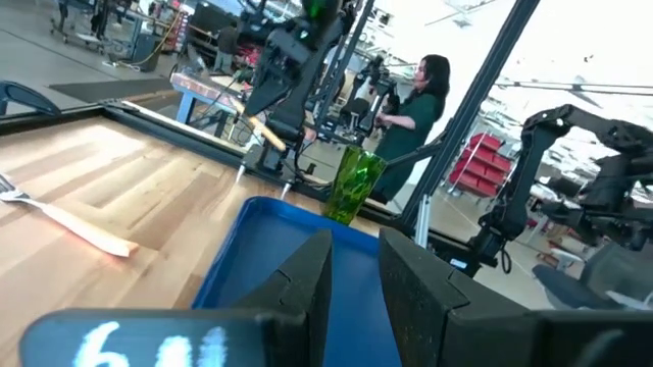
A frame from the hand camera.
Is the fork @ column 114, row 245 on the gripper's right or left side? Left
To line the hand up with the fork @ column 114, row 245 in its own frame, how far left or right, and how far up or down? 238mm to the left, 122mm down
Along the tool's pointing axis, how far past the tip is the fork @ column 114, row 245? Roughly 208mm
